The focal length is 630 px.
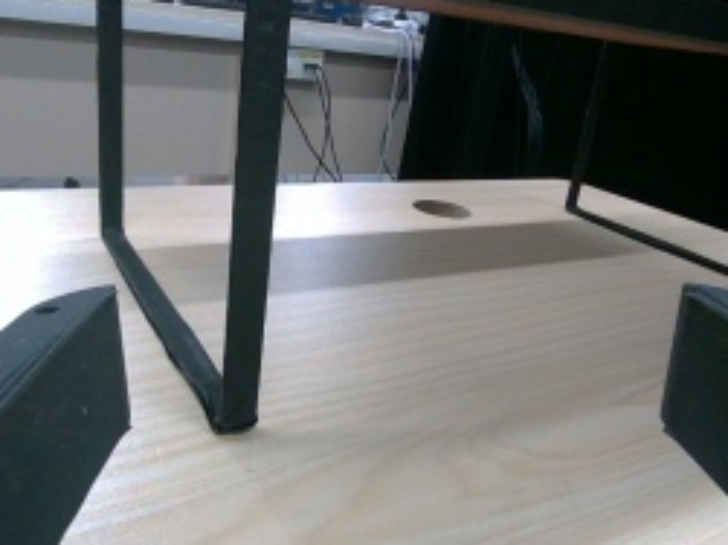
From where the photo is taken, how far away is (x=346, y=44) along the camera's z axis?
1.51m

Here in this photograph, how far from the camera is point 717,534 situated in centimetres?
16.5

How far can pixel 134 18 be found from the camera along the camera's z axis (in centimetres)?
129.9

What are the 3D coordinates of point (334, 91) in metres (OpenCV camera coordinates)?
(-0.073, -0.452, 1.566)

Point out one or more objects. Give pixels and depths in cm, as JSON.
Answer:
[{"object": "black shelf rack", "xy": [250, 181], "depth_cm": 15.5}]

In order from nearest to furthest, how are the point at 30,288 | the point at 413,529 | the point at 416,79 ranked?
1. the point at 413,529
2. the point at 30,288
3. the point at 416,79

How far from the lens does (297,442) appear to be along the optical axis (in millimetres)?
180

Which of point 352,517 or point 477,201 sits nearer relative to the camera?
point 352,517

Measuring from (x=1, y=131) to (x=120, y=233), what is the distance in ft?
3.82

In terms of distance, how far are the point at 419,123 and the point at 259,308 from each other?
61.35 inches

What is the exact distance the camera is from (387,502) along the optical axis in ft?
0.53

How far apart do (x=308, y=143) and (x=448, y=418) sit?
146.0 centimetres

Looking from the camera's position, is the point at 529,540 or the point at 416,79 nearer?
the point at 529,540

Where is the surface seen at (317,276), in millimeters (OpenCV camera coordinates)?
(-22, 2, 296)

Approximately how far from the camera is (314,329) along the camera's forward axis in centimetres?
24.6

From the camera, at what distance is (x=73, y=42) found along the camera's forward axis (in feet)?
4.11

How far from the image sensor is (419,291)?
0.963 ft

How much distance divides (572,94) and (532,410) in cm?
125.9
